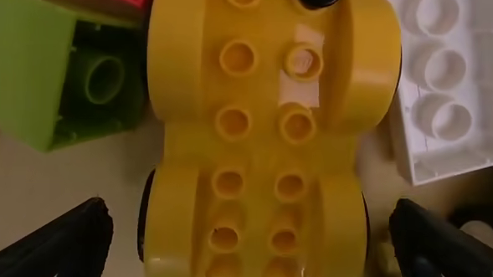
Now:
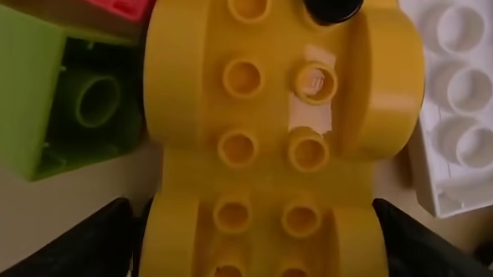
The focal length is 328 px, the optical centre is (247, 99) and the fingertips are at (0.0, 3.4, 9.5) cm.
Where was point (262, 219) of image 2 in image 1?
[256, 186]
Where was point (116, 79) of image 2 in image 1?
[121, 59]
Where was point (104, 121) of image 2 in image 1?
[110, 98]
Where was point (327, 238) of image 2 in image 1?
[314, 204]
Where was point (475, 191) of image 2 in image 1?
[448, 161]
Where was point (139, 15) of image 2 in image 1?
out of view
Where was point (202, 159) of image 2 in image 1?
[201, 132]
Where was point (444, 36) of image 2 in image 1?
[423, 19]
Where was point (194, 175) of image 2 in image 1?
[193, 147]
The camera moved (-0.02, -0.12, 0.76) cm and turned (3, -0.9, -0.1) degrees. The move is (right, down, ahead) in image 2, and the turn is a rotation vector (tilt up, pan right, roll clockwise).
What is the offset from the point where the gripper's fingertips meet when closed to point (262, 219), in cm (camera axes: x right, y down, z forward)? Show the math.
In image 1: (256, 186)
Lens distortion: small, but the point shifts too little to triangulate reliably
Depth by eye ≈ 7.8 cm
Right of the camera = (x − centre x) × depth / focal length = (262 − 247) × 7.8 / 328 = 0.4 cm
Down from the camera = (y − centre y) × depth / focal length = (219 − 99) × 7.8 / 328 = 2.9 cm
Offset = (right, down, depth) − fingertips = (0.4, 2.9, 7.8) − (0.0, 3.4, 9.5) = (0.4, -0.5, -1.7) cm
Is that point where the fingertips would close? maybe
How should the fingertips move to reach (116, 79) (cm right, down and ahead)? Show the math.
In image 1: (121, 59)
Lens distortion: small, but the point shifts too little to triangulate reliably
Depth by eye ≈ 8.3 cm
Right of the camera = (x − centre x) × depth / focal length = (116 − 247) × 8.3 / 328 = -3.3 cm
Down from the camera = (y − centre y) × depth / focal length = (79 − 99) × 8.3 / 328 = -0.5 cm
Offset = (right, down, depth) − fingertips = (-3.3, -0.5, 8.3) − (0.0, 3.4, 9.5) = (-3.3, -3.9, -1.2) cm
Is that point where the fingertips would close? no
